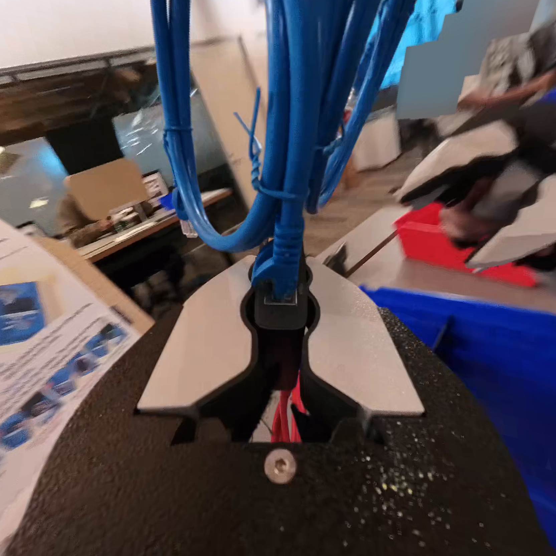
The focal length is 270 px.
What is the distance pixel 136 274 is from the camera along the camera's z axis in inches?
67.53

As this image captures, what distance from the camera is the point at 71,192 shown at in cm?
131.2

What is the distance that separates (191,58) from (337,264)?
4277mm

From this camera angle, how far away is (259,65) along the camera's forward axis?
4.115m

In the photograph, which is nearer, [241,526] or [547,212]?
[241,526]

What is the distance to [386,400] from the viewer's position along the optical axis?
0.065 metres

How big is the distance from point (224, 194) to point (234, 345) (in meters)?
1.831

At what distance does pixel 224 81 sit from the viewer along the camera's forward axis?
3.894 metres

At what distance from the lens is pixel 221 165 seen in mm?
4110

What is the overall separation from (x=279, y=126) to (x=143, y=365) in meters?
0.069

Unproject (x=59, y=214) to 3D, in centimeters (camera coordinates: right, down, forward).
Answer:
(-148.9, -42.9, 183.6)

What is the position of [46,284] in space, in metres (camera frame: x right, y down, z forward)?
(-0.296, 0.009, 0.344)

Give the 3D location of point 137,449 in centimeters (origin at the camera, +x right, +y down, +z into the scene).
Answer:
(-2.9, 3.5, 5.5)

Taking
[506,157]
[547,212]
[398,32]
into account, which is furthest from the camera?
[506,157]

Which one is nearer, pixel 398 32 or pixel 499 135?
pixel 398 32

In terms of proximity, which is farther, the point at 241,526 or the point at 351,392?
the point at 351,392

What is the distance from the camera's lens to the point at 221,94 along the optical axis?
12.803 feet

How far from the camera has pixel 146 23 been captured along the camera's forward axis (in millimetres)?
3166

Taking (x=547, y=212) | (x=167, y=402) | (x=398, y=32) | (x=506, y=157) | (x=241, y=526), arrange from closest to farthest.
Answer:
1. (x=241, y=526)
2. (x=167, y=402)
3. (x=398, y=32)
4. (x=547, y=212)
5. (x=506, y=157)

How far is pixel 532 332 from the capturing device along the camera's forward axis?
0.326 m

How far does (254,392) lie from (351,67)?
8.3 cm

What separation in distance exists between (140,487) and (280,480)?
0.081 ft

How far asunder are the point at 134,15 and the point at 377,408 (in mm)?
4582
